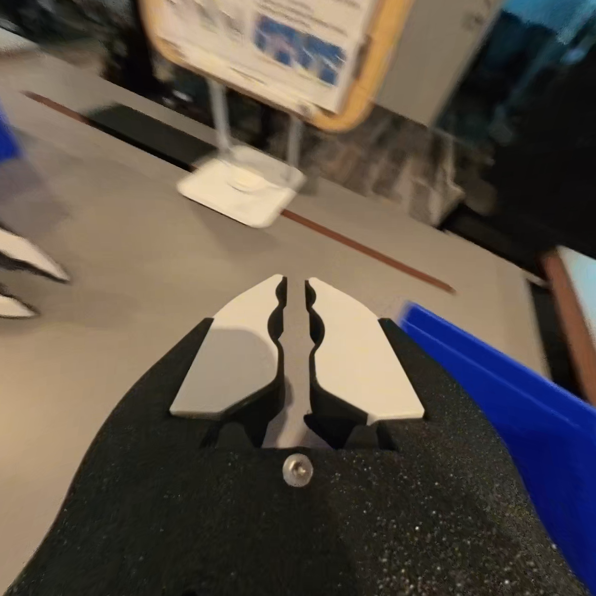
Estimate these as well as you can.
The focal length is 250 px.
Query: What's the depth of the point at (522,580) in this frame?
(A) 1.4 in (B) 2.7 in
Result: A
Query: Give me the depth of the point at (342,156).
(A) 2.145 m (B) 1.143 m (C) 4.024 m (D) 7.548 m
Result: A
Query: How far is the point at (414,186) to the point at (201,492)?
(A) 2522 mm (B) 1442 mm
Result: A
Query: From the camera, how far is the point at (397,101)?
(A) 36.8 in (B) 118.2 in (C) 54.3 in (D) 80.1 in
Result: B
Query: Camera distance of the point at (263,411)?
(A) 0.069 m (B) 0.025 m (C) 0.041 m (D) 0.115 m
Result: A
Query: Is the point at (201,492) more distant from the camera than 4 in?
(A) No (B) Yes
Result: A
